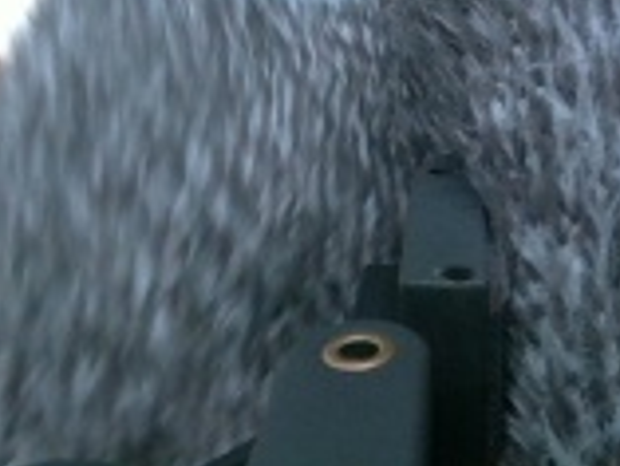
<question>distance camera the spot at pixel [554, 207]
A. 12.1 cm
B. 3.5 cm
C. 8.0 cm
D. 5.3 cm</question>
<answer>C</answer>
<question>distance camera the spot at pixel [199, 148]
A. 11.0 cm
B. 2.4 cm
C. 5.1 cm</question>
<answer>A</answer>
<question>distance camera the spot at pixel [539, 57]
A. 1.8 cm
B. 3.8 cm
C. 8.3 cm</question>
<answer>C</answer>
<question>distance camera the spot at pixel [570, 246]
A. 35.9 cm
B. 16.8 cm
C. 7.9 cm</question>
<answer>C</answer>
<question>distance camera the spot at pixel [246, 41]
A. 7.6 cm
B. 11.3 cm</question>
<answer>B</answer>
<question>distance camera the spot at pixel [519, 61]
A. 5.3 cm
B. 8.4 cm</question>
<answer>B</answer>
